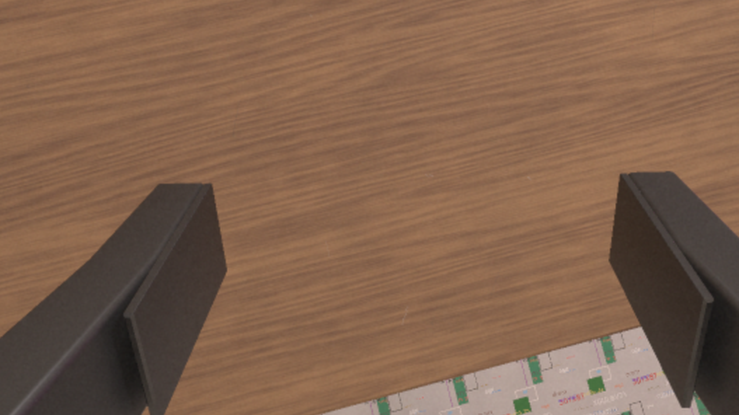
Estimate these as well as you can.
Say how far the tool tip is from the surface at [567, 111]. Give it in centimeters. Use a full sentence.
The surface at [567, 111] is located 30.2 cm from the end effector's fingertips.

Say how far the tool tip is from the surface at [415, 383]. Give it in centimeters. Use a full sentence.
The surface at [415, 383] is located 28.8 cm from the end effector's fingertips.

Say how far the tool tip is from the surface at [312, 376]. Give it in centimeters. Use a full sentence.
The surface at [312, 376] is located 29.1 cm from the end effector's fingertips.

